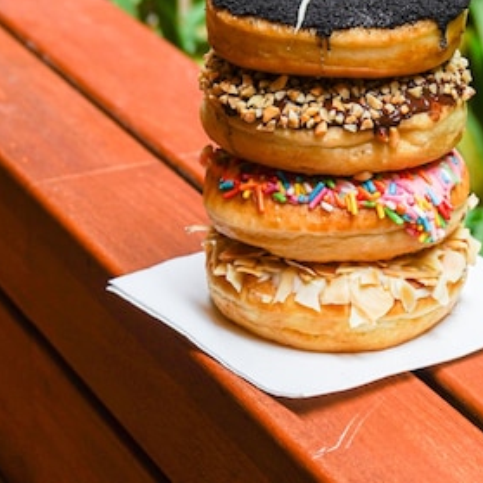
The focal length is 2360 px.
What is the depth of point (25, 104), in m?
1.058
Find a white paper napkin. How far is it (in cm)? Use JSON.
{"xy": [336, 371], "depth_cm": 81.1}
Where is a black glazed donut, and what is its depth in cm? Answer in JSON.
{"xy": [338, 7], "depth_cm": 79.0}
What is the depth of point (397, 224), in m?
0.808
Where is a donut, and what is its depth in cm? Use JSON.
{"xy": [334, 118], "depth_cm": 79.4}
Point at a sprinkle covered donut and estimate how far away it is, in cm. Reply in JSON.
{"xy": [334, 208], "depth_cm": 80.3}
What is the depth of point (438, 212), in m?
0.820
